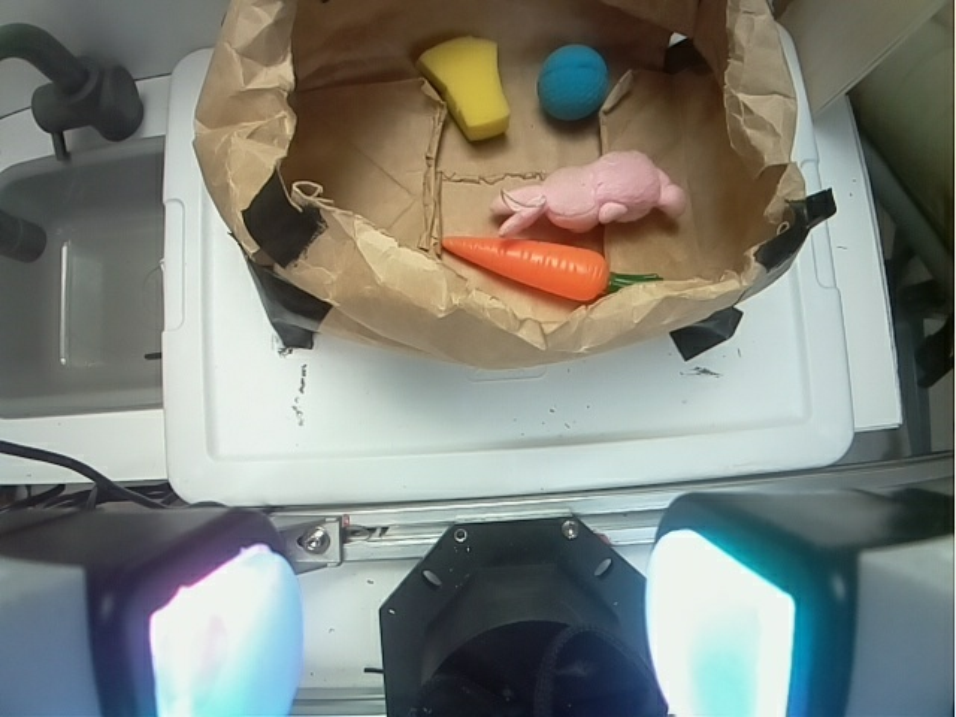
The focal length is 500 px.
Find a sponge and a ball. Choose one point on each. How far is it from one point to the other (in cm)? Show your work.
Sponge: at (466, 84), depth ≈ 27.8 cm
Ball: at (575, 82), depth ≈ 27.1 cm
Gap across the image ≈ 6.2 cm
Depth gap = 27.8 - 27.1 = 0.7 cm
Straight-line distance = sqrt(gap across the image^2 + depth gap^2) = sqrt(6.2^2 + 0.7^2) = 6.2 cm
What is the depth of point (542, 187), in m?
0.275
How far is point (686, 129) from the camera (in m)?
0.296
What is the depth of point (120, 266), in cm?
33.3
